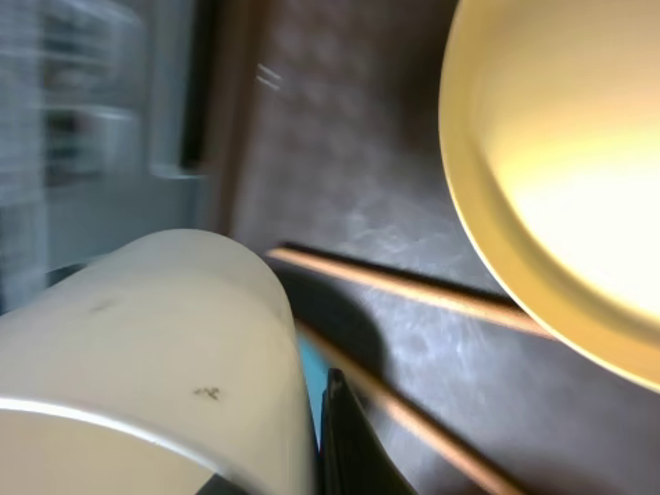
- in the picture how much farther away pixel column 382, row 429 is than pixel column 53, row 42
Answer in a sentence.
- Compared with pixel column 53, row 42, pixel column 382, row 429 is farther from the lens by 84 millimeters.
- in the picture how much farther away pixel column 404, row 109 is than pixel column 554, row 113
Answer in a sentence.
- Compared with pixel column 554, row 113, pixel column 404, row 109 is farther from the lens by 27 millimeters.
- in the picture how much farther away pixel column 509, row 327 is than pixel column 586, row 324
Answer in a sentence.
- Compared with pixel column 586, row 324, pixel column 509, row 327 is farther from the lens by 25 millimeters.
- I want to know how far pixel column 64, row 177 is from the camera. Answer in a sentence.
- Along the camera's viewing axis, pixel column 64, row 177 is 176 millimeters out.
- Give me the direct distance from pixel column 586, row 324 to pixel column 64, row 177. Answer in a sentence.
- The vector from pixel column 586, row 324 to pixel column 64, row 177 has a length of 209 millimeters.
